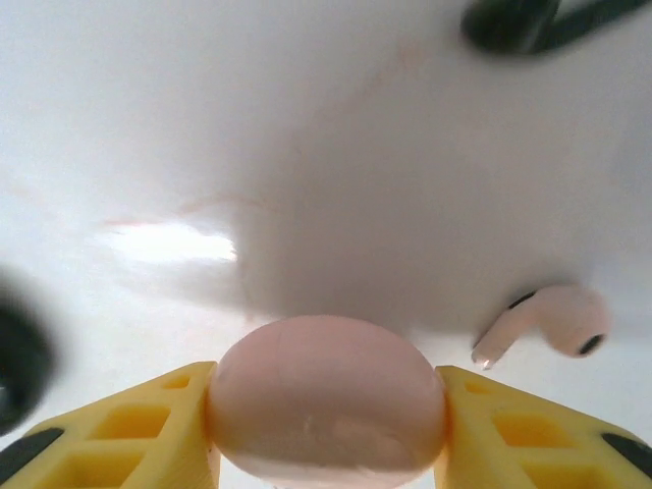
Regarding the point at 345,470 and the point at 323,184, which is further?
the point at 323,184

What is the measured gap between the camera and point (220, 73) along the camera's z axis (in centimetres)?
8.3

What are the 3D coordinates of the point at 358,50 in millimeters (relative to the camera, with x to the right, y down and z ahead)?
(7, -38, 79)

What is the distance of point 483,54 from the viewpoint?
0.077 m

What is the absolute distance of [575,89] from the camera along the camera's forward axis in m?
0.078

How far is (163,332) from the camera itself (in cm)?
11.6

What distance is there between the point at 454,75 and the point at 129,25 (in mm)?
67

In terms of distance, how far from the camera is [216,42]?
81mm

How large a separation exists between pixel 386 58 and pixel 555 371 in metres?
0.092

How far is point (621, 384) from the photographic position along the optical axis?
10.7 centimetres

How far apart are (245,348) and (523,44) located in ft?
0.243

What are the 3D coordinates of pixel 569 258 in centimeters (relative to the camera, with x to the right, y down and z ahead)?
(5.8, 0.3, 9.3)

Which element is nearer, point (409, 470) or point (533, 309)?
point (409, 470)

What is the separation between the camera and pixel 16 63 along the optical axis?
8.7cm

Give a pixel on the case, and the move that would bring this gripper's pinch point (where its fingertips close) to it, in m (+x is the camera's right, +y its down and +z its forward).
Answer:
[329, 397], offset (0.000, -0.007, -0.026)

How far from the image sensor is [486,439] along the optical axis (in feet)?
0.202

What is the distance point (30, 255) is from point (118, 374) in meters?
0.045

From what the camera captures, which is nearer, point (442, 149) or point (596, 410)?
point (442, 149)
